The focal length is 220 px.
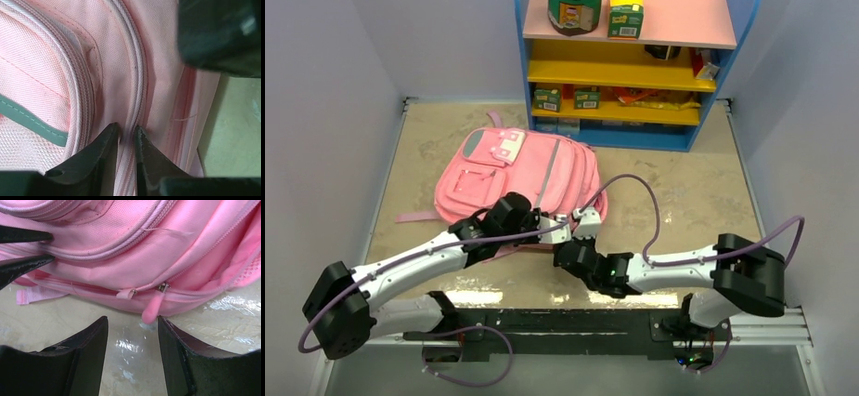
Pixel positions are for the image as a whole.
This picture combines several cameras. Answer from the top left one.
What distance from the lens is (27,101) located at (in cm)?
13.8

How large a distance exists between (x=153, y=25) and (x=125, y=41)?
0.020 metres

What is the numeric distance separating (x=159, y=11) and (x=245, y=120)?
5.24 inches

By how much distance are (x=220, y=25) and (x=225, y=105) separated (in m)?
0.192

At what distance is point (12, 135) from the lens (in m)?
0.151

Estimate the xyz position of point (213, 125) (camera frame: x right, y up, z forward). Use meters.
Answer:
(0.082, -0.027, 0.218)

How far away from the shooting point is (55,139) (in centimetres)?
13.8

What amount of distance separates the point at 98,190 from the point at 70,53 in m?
0.076

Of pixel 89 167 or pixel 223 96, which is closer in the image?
pixel 89 167

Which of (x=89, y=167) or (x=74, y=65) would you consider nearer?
(x=89, y=167)

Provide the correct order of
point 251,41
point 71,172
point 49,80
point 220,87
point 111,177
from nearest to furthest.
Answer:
point 251,41, point 71,172, point 111,177, point 49,80, point 220,87

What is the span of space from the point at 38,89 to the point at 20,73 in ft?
0.049

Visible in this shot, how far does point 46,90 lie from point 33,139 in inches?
1.44

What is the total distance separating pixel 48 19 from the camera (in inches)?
4.95

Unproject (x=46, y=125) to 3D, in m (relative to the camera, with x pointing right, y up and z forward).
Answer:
(-0.051, -0.017, 0.137)

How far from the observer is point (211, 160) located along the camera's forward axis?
225 mm

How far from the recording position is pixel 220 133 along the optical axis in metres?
0.216

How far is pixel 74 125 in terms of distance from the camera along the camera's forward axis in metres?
0.130

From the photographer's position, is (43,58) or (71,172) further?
(43,58)

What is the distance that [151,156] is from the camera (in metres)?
0.090

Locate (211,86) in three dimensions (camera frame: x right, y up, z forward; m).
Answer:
(0.066, 0.009, 0.180)

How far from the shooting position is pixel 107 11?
131 millimetres

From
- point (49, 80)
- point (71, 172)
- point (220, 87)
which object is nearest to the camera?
point (71, 172)
